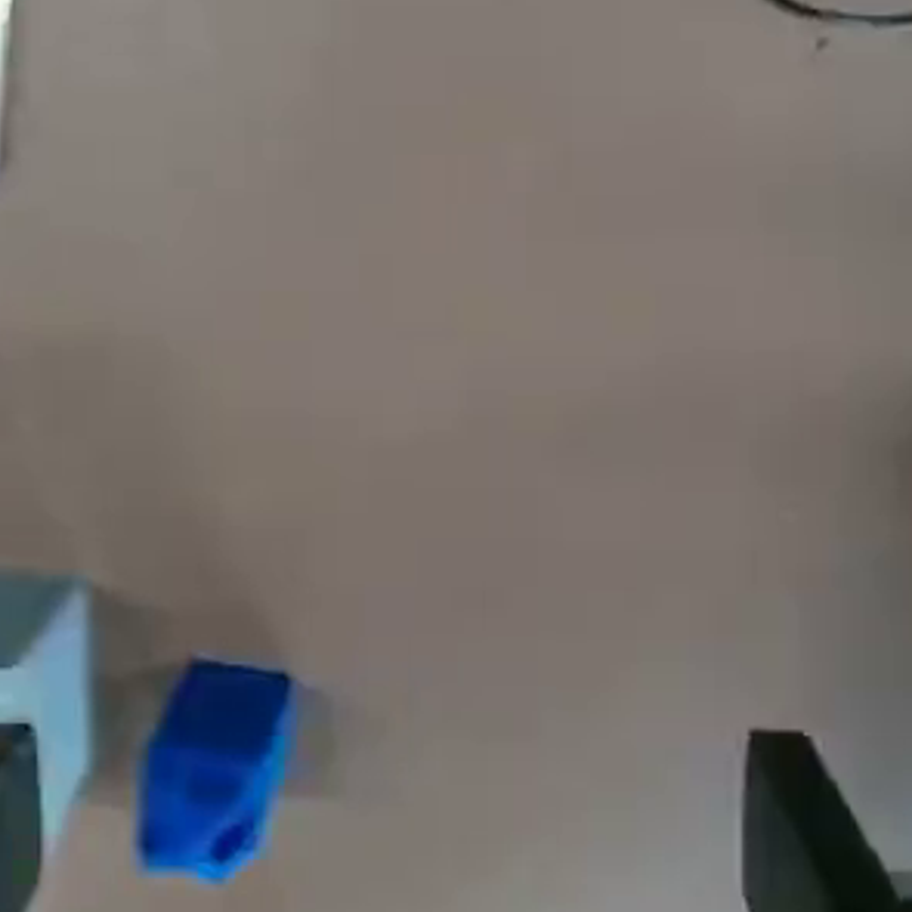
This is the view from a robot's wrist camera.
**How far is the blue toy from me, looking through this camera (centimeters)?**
44.4 centimetres

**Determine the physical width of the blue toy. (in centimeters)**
5.5 centimetres

